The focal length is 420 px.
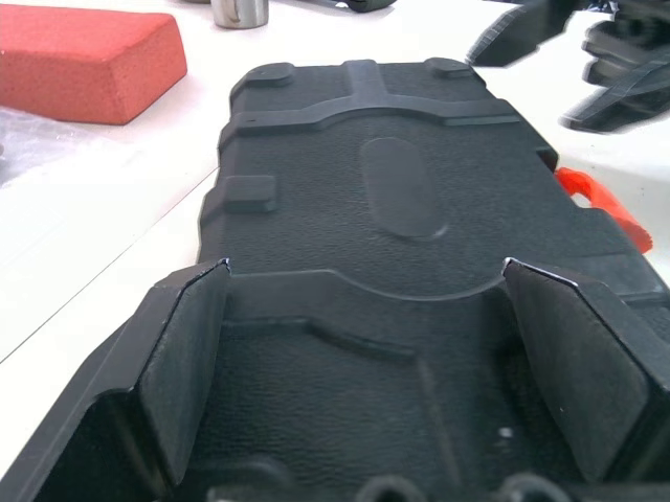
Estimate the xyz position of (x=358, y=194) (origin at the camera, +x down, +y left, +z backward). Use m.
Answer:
(-0.018, -0.007, -0.126)

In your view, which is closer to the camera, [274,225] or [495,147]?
[274,225]

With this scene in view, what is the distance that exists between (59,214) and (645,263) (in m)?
0.253

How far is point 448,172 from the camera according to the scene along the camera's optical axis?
5.41 inches

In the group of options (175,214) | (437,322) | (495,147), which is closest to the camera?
(437,322)

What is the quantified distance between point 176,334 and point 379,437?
0.041 metres

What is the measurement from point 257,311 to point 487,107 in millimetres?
133

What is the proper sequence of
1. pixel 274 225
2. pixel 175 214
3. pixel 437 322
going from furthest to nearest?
pixel 175 214, pixel 274 225, pixel 437 322

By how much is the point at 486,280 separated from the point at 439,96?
10.1cm

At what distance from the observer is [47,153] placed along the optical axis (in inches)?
10.04

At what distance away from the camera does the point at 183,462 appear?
0.231 feet

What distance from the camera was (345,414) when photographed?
0.261ft

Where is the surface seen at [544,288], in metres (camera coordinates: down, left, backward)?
(0.007, -0.042, -0.082)

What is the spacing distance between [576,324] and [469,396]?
25mm

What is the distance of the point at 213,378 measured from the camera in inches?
3.34

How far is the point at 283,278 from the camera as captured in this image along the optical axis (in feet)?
0.334

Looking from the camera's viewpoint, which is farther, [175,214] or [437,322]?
[175,214]

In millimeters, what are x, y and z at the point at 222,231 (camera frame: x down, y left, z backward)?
(-6, 32, -117)

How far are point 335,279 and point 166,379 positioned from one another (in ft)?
0.155

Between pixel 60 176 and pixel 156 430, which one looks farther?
pixel 60 176

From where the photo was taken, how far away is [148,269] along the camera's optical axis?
19.1 cm

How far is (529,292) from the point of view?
0.088 m

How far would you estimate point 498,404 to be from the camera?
82 millimetres
